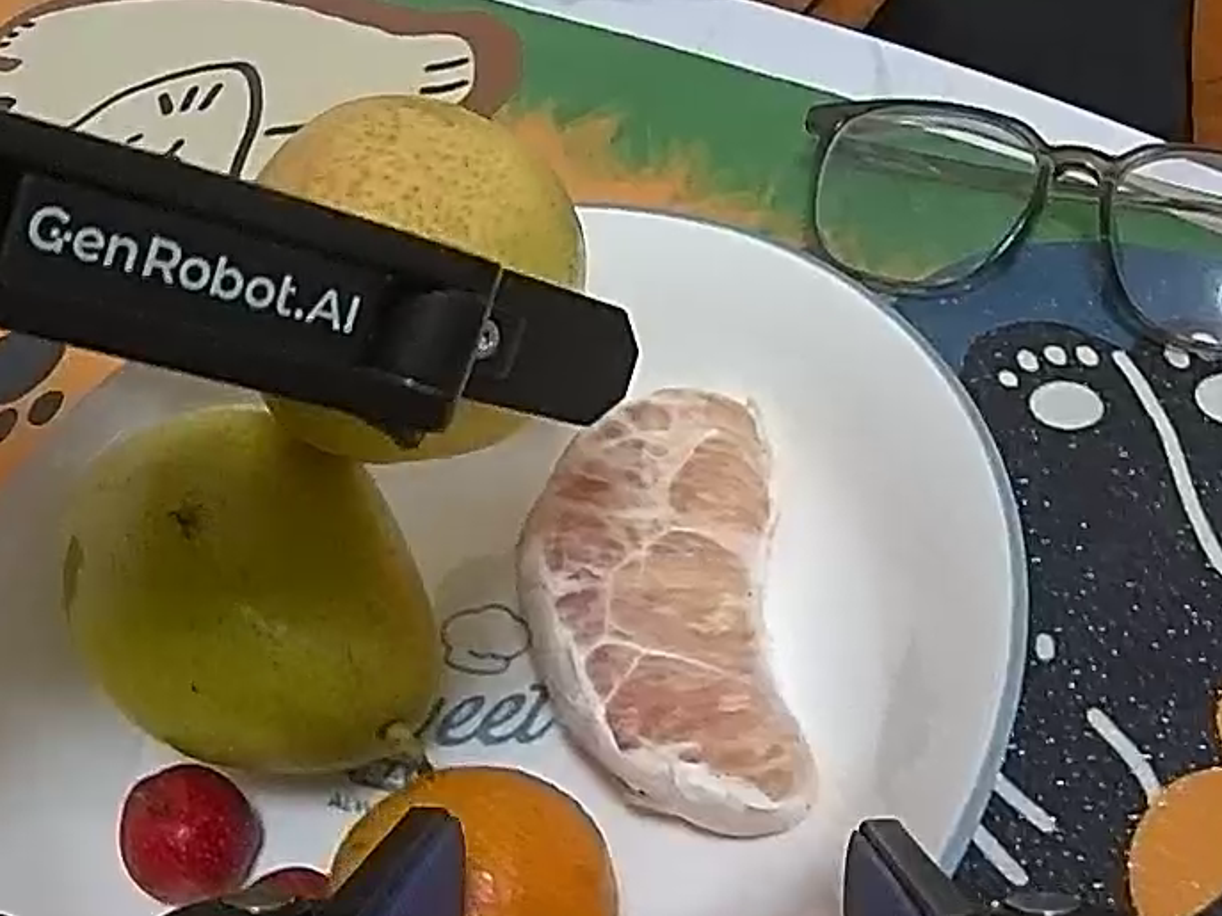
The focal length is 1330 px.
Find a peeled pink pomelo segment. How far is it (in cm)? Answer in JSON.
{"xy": [643, 548], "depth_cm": 23.4}
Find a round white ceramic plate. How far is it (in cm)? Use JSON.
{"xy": [899, 548], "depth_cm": 22.1}
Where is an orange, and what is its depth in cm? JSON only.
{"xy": [543, 886], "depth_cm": 18.2}
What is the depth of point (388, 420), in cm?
13.1
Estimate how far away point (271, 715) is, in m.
0.20
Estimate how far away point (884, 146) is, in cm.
32.3
